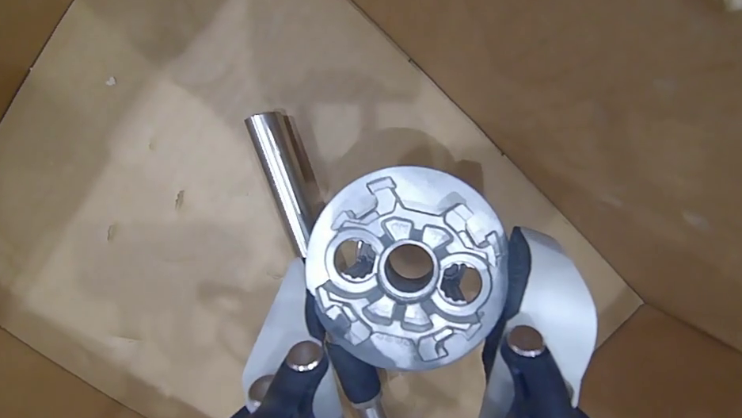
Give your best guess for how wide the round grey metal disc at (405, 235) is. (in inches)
Something like 2.2 inches.
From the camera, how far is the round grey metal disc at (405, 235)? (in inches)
The depth is 4.1 inches.
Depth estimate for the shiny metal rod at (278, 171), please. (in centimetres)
Its depth is about 14.8 centimetres.
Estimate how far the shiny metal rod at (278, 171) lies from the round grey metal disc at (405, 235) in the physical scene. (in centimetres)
~7.1 centimetres
